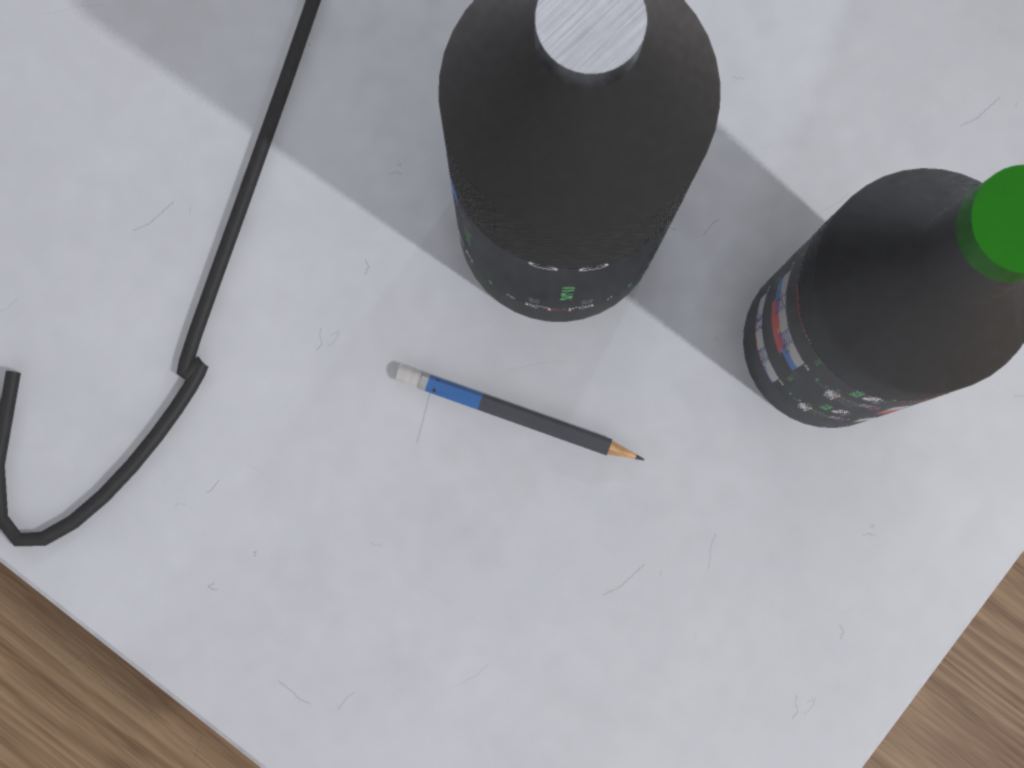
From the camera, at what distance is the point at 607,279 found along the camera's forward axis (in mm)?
682

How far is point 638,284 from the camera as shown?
0.79 meters

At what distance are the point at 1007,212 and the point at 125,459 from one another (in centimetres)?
42.9

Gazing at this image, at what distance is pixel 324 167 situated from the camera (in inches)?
31.39

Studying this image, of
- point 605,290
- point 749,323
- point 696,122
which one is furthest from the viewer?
point 749,323

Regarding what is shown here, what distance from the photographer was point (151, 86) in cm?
80.0

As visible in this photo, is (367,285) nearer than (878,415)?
No

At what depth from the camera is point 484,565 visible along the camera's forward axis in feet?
2.57

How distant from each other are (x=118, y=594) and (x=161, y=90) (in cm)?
22.2

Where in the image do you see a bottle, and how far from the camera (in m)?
(894, 299), 0.569 m

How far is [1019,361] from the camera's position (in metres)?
0.79

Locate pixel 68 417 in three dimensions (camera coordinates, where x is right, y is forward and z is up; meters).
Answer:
(-0.193, 0.787, -0.015)

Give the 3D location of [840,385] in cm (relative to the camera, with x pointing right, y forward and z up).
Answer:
(11.8, 65.0, -0.1)

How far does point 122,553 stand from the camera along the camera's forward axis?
30.80 inches

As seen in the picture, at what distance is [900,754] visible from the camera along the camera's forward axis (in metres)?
1.37

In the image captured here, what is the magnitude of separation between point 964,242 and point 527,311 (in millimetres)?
296

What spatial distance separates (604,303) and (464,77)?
0.23 meters

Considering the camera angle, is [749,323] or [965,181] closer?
[965,181]
